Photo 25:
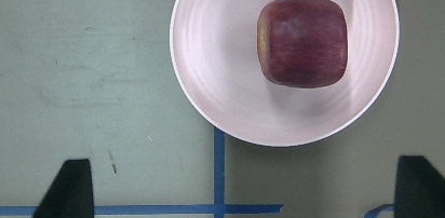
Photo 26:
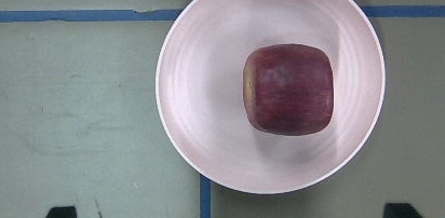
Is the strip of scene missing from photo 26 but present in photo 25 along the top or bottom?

Bottom.

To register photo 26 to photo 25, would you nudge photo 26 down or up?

Up.

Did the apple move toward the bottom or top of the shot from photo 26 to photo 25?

Top.

